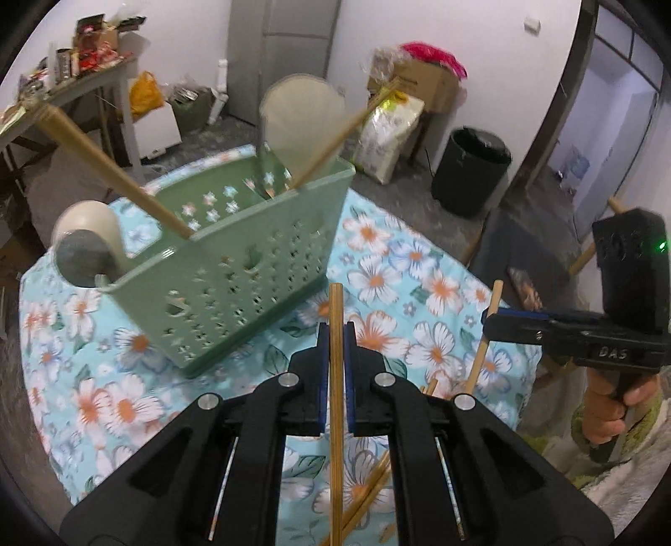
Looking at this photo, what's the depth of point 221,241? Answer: around 132 millimetres
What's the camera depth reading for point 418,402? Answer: around 67 millimetres
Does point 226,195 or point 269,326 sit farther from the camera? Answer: point 269,326
